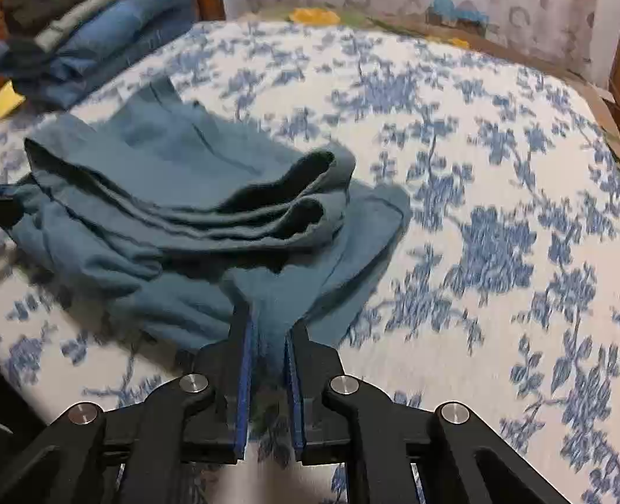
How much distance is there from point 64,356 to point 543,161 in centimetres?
32.9

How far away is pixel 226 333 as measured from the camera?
13.5 cm

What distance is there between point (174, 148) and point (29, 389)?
16.8cm

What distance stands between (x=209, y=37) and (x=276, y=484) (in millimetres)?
474

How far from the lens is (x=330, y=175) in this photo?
0.145m

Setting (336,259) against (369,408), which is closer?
(369,408)

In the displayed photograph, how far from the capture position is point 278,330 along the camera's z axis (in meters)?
0.126

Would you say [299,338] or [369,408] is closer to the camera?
[369,408]

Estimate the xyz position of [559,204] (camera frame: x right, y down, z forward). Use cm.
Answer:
(16.8, -2.7, 19.7)

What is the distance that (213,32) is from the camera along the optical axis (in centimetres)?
40.6

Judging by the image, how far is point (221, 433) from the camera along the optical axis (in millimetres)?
68

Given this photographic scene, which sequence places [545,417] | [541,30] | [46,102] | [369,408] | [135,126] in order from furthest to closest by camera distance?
[541,30] > [46,102] > [135,126] > [545,417] > [369,408]

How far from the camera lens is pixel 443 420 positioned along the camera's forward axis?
7.0 cm

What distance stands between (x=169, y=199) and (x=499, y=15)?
207.0cm

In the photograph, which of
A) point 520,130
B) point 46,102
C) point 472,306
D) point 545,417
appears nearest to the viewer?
point 545,417

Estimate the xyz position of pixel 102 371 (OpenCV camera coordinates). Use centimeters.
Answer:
(-9.4, 5.8, 14.0)

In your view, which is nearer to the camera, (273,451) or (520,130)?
(273,451)

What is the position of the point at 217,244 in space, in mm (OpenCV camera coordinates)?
(-38, -3, 146)

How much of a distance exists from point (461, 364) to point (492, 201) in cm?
10.8

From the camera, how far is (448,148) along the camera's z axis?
0.232 metres

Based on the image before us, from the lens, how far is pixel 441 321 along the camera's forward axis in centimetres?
15.6

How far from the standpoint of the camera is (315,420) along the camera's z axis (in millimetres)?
74

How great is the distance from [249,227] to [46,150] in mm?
131
